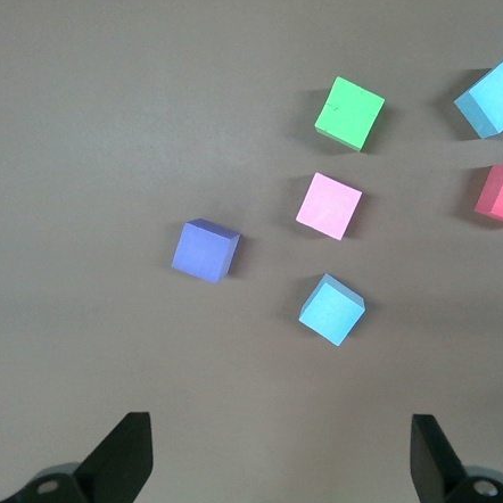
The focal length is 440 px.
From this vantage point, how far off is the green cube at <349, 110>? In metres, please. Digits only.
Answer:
0.498
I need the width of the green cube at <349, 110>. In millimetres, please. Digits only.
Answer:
61
